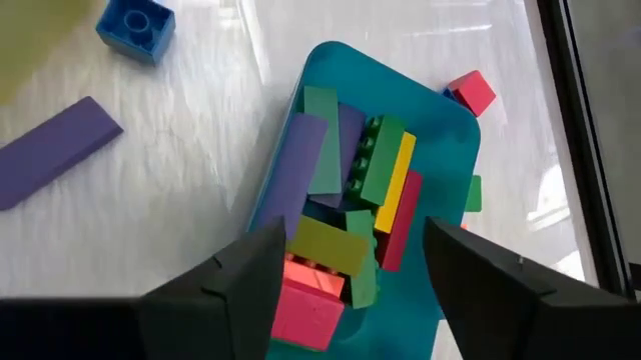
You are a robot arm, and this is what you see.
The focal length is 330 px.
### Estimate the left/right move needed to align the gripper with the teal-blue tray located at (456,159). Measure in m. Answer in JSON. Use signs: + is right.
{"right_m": 0.084}

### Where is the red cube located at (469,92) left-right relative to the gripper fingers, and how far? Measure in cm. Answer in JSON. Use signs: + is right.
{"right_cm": 11.0}

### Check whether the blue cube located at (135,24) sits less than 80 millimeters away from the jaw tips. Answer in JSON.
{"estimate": false}

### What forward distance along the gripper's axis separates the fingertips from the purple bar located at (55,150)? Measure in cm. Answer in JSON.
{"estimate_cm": 7.7}

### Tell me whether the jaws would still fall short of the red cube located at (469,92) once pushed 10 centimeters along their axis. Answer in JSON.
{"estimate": true}

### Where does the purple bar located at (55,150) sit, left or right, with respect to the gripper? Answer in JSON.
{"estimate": "left"}

